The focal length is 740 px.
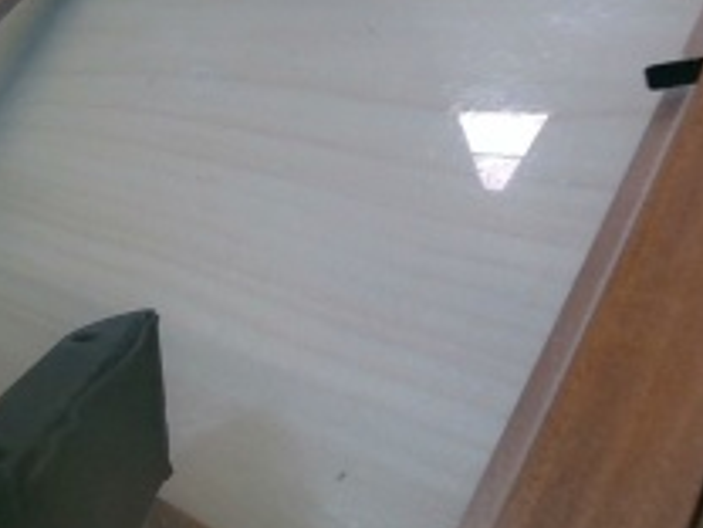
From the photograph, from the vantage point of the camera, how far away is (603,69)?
15.1cm

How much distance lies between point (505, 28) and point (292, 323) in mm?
82

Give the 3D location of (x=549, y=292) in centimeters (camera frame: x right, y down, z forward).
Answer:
(3.6, 0.5, 13.4)

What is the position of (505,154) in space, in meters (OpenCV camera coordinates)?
(0.032, -0.022, 0.153)

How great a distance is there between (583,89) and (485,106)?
0.021 meters

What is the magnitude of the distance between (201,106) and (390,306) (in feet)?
0.302

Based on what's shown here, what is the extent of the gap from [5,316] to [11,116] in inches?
3.22

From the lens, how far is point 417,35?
0.592ft

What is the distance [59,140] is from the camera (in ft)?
0.762

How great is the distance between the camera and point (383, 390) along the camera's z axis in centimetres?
14.0

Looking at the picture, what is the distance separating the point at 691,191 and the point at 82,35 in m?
0.227

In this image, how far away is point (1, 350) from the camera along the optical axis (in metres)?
0.198

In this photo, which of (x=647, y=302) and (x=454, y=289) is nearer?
(x=647, y=302)

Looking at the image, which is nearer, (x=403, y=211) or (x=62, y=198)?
(x=403, y=211)

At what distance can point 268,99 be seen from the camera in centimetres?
19.5

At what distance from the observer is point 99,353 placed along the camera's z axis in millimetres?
84

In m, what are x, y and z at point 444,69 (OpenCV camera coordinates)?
(0.022, -0.044, 0.172)

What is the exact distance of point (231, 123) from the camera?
7.78 inches

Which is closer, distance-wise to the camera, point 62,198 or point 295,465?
point 295,465

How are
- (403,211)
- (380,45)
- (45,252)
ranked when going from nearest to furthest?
(403,211) → (380,45) → (45,252)

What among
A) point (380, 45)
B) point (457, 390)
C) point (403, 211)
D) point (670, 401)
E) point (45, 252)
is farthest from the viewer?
point (45, 252)

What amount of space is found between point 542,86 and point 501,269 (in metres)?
0.043

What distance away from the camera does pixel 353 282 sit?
6.12 inches
